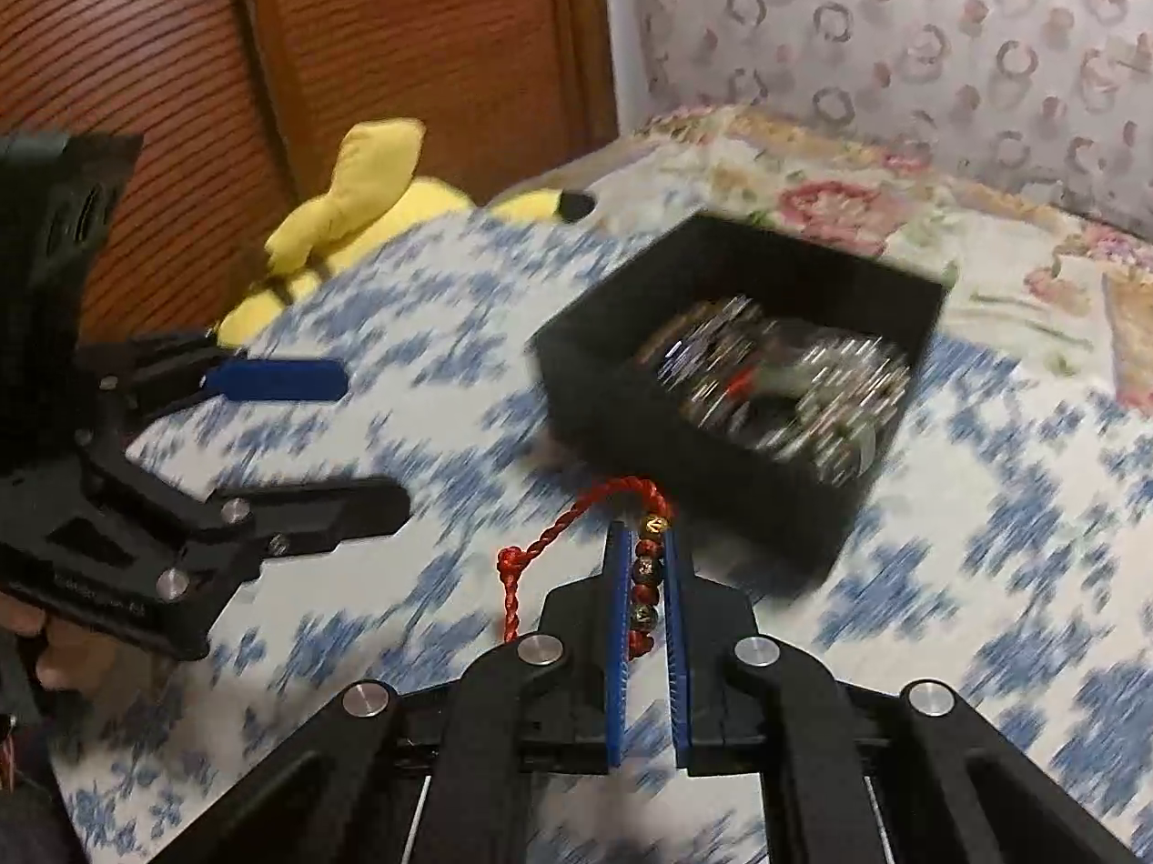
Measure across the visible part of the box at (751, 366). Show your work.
Actual size: about 13.5 cm
Edges: (591, 288), (894, 436)
Size in the image = sqrt((894 - 591)^2 + (436 - 288)^2) = 337 px
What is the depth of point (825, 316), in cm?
25.9
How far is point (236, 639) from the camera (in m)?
0.174
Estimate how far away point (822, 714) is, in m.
0.058
